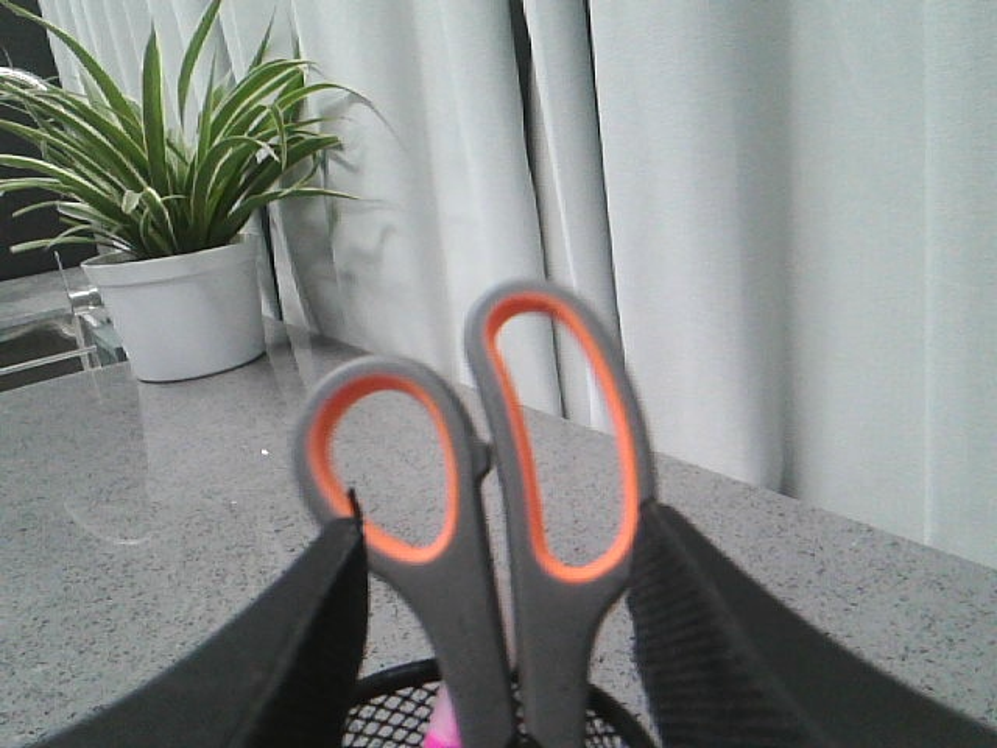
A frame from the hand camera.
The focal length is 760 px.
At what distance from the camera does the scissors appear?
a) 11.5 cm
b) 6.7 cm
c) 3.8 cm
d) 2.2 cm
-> a
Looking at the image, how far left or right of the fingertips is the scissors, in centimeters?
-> 0.6 cm to the left
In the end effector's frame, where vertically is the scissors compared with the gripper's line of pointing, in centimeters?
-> 0.7 cm down
